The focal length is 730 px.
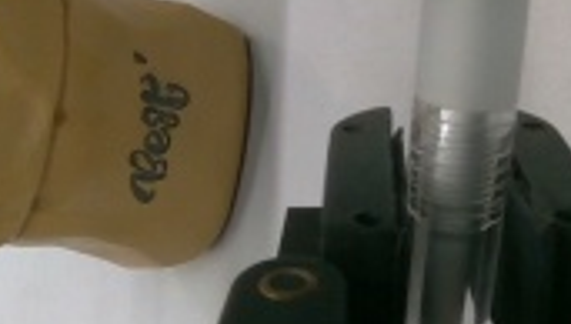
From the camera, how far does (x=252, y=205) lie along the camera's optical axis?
218 millimetres

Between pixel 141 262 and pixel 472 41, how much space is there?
169 mm

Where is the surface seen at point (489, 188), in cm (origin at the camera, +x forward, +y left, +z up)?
(7.2, -2.1, -0.3)

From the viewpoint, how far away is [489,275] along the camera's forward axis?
0.257 feet

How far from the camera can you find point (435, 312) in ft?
0.26

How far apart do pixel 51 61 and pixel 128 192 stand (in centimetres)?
3.9

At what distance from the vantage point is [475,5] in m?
0.06

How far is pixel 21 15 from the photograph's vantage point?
0.18 m

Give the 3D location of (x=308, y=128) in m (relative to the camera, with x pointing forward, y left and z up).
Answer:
(0.200, -0.007, 0.009)

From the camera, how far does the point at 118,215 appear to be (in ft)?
0.65

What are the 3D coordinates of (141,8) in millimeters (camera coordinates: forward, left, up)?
(201, 39, 42)

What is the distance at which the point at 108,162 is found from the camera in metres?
0.19

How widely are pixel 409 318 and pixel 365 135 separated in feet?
0.08

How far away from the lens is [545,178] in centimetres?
8.1

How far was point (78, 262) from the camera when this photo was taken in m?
0.30

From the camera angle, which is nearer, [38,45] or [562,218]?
[562,218]

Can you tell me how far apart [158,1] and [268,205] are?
0.07 metres

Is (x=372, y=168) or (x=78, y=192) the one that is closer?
(x=372, y=168)
